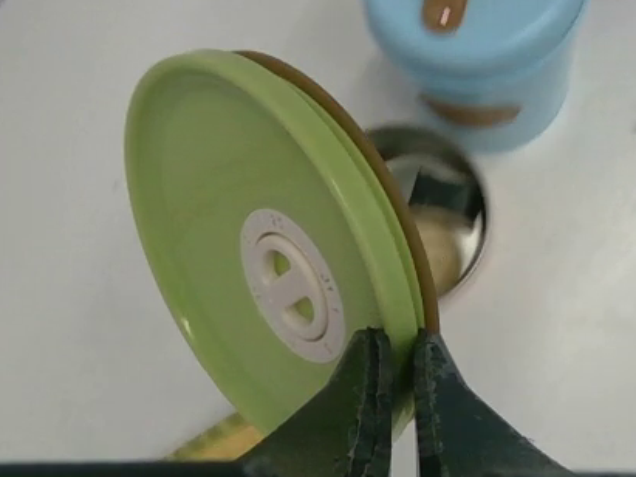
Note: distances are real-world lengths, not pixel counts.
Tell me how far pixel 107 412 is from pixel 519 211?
33.4 cm

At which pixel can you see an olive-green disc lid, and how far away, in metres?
(245, 228), 0.179 metres

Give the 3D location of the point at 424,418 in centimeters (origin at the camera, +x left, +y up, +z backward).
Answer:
(-1.5, -2.5, -9.2)

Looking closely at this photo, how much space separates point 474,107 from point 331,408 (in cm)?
28.3

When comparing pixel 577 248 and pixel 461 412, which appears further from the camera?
pixel 577 248

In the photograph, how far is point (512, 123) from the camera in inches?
15.32

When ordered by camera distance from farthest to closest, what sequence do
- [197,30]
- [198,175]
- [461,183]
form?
[197,30] → [461,183] → [198,175]

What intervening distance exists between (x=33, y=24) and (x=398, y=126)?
32.4 centimetres

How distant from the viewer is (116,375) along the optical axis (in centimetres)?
51.8

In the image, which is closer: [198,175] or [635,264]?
[198,175]

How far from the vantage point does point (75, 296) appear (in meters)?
0.536

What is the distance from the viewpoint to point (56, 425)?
530 mm

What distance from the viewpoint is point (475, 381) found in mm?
435

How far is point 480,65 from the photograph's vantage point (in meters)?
0.296

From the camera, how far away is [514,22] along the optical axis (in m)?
0.288

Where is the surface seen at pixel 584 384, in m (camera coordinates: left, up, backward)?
(-0.172, -0.095, -0.413)

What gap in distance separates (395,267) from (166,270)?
0.291 ft

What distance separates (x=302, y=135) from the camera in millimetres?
141
